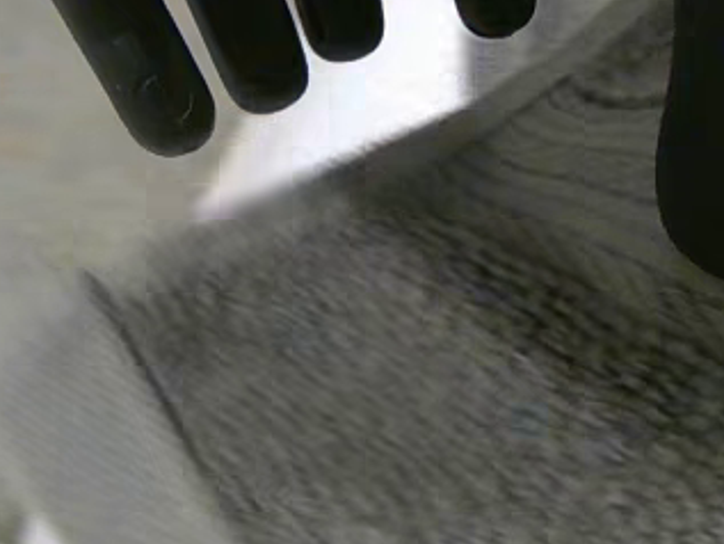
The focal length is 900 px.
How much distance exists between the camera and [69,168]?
0.663 meters

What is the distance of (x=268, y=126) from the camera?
619 millimetres

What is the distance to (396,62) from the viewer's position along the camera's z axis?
1.469ft

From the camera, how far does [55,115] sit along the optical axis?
65.3cm

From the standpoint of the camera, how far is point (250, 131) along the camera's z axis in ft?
2.166
